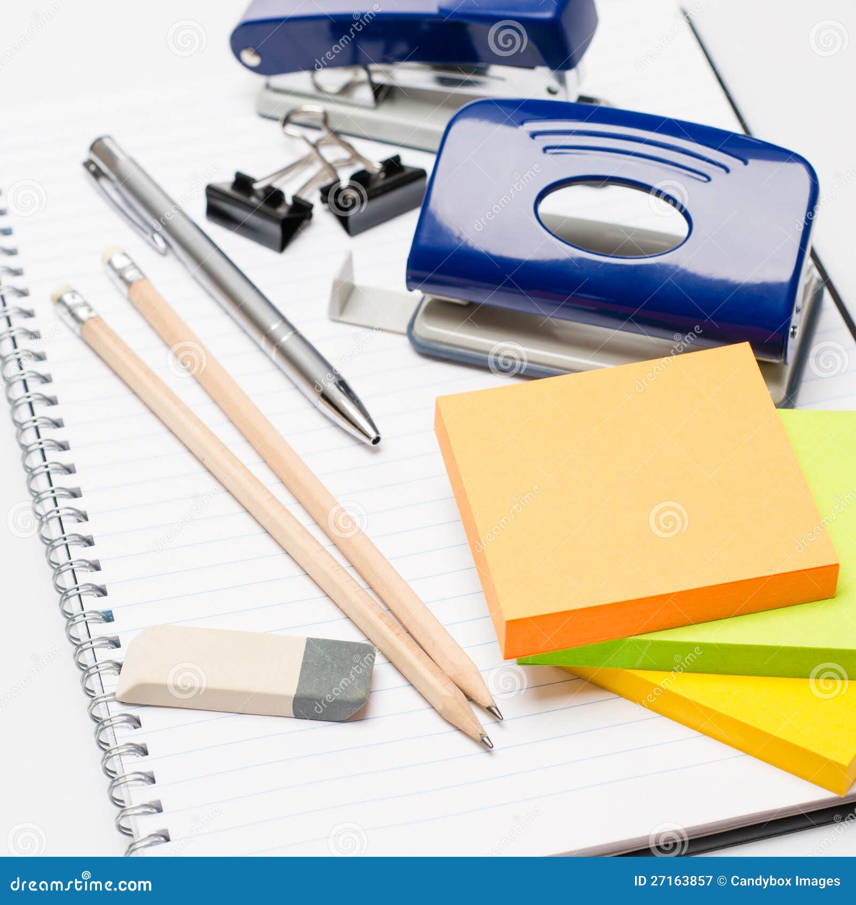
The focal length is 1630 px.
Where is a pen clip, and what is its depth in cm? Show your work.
Pixel: (123, 205)
Edges: (84, 160), (166, 254)
Apparent span = sqrt((166 - 84)^2 + (254 - 160)^2) = 125 px
Real span: about 3.6 cm
Distance from the camera = focal length * real span / apparent span = 1630 * 3.6 / 125 = 46.9 cm
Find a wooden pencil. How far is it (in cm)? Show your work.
Pixel: (301, 480)
Edges: (106, 251), (500, 718)
Apparent span = sqrt((500 - 106)^2 + (718 - 251)^2) = 611 px
Real span: about 15.3 cm
Distance from the camera = focal length * real span / apparent span = 1630 * 15.3 / 611 = 40.8 cm
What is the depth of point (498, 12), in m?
0.46
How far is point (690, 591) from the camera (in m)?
0.36
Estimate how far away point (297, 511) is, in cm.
41.0
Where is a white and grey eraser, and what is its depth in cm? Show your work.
Pixel: (246, 672)
Edges: (123, 665), (371, 680)
Apparent span = sqrt((371 - 123)^2 + (680 - 665)^2) = 248 px
Real span: about 5.7 cm
Distance from the camera = focal length * real span / apparent span = 1630 * 5.7 / 248 = 37.5 cm
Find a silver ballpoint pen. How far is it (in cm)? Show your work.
Pixel: (224, 285)
Edges: (91, 146), (379, 440)
Apparent span = sqrt((379 - 91)^2 + (440 - 146)^2) = 412 px
Real span: about 11.4 cm
Distance from the camera = focal length * real span / apparent span = 1630 * 11.4 / 412 = 45.1 cm
